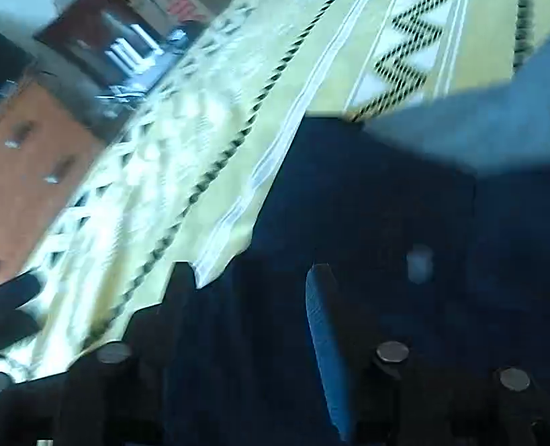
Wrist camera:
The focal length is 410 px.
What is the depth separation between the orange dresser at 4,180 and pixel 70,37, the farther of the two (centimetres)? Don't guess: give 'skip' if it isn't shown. 42.7 centimetres
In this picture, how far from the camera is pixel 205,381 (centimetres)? 30.0 centimetres
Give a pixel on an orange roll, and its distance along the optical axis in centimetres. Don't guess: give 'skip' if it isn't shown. skip
